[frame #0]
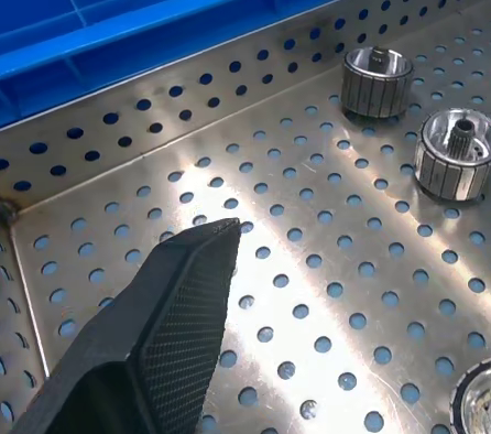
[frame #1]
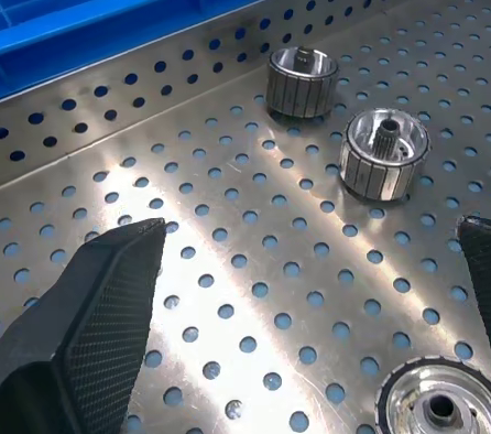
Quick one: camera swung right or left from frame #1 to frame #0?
Left.
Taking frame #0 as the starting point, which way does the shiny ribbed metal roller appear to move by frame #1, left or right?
Left.
